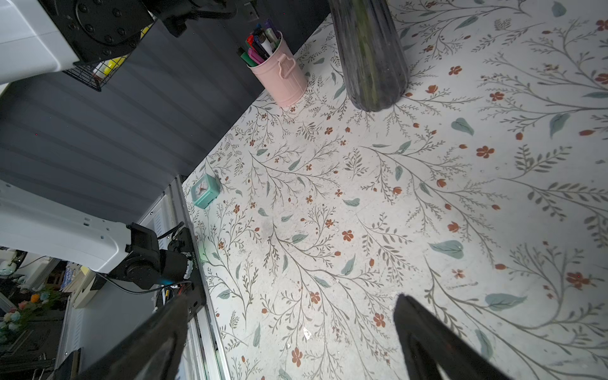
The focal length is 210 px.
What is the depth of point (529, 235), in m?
0.22
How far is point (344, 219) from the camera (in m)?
0.33
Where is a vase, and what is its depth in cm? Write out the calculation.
Location: (376, 74)
Opposite edges: (340, 58), (400, 46)
Size in pixels = sqrt((400 - 340)^2 + (58 - 46)^2) = 61 px
Physical size ≈ 8.6 cm
Depth = focal length * physical size / size in pixels = 210 * 8.6 / 61 = 29.6 cm
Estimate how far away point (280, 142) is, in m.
0.48
